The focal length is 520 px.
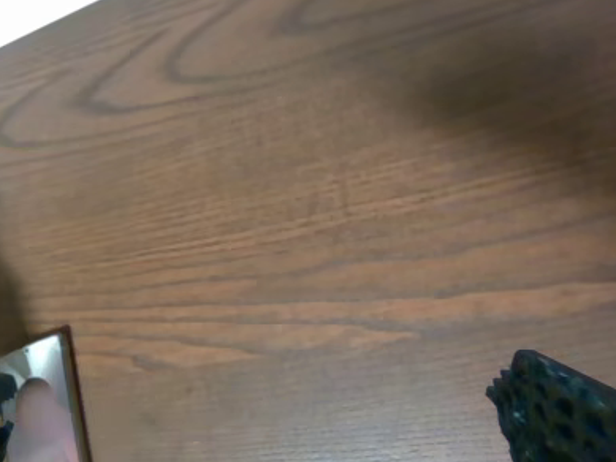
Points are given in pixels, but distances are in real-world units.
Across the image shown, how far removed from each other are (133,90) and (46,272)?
177 millimetres

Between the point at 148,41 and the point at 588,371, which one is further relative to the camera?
the point at 148,41

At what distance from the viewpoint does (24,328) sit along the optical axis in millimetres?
415

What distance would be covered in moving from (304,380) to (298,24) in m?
0.264

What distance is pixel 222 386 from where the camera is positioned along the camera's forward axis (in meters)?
0.355

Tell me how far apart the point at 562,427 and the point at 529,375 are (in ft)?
0.034

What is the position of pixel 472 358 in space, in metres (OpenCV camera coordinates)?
(0.094, 0.074, 0.317)

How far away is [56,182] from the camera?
43.8cm

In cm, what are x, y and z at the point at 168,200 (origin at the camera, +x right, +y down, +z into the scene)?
(-11.1, -2.5, 39.9)

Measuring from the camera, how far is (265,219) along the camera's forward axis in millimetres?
372

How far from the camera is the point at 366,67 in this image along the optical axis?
0.375 m

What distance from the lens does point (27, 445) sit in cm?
38.0

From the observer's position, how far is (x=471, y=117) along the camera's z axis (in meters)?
0.347

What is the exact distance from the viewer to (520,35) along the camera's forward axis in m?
0.350

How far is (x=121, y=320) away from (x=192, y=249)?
0.082 m

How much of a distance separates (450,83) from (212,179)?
17.9 centimetres

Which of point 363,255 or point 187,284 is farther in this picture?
point 187,284

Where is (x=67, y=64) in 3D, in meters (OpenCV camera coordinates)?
(-0.231, -0.162, 0.464)

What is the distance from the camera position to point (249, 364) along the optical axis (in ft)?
1.157

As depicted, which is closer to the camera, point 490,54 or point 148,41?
point 490,54

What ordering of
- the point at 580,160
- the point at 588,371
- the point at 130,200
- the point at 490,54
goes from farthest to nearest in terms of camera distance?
the point at 130,200 → the point at 490,54 → the point at 580,160 → the point at 588,371

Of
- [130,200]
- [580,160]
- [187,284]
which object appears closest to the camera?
[580,160]

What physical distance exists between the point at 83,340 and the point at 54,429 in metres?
0.071
